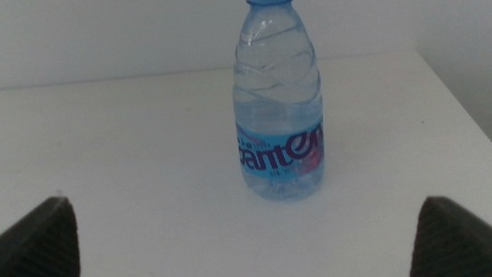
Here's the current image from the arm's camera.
> Relative to the gripper, how far over to the left or right is the bottle?
(A) right 0.03 m
(B) left 0.03 m
A
> how much further does the gripper need to advance to be level with the bottle
(A) 0.46 m
(B) 0.25 m
B
